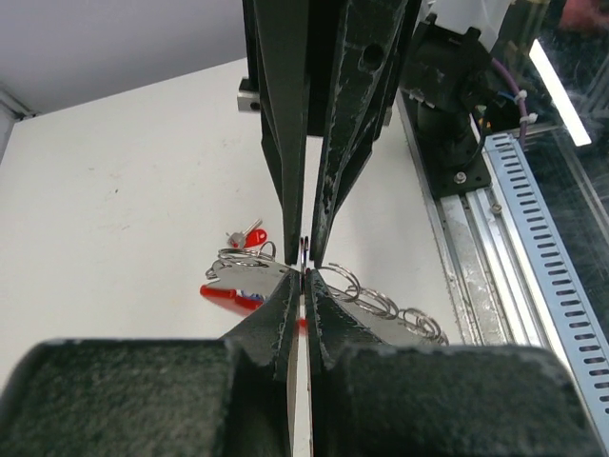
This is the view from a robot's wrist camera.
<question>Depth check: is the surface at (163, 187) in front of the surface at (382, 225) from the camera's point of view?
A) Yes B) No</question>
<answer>B</answer>
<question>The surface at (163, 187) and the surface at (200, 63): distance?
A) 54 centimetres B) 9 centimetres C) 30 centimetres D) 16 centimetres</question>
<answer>C</answer>
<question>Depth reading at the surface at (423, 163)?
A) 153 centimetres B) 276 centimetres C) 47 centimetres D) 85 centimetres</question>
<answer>C</answer>
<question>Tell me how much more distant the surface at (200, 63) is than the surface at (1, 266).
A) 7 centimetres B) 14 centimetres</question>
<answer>B</answer>
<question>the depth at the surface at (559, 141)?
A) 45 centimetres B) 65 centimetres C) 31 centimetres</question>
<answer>A</answer>
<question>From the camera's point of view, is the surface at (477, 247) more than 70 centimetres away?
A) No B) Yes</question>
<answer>A</answer>
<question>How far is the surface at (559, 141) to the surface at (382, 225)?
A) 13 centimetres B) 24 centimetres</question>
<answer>B</answer>
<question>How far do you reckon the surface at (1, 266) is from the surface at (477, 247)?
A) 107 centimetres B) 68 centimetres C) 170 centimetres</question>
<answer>B</answer>
